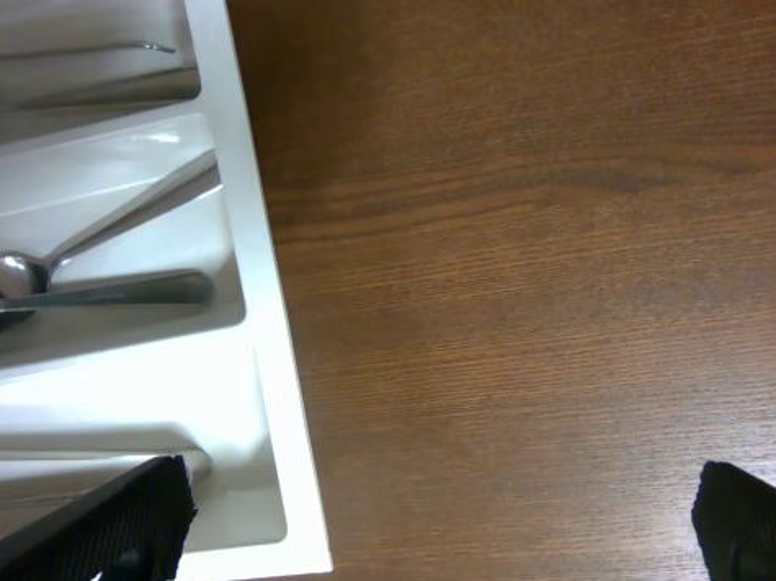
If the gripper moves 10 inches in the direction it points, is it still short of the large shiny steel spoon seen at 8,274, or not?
No.
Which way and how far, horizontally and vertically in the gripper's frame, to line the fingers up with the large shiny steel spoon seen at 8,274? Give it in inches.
9.8 inches to the left, then 1.8 inches down.
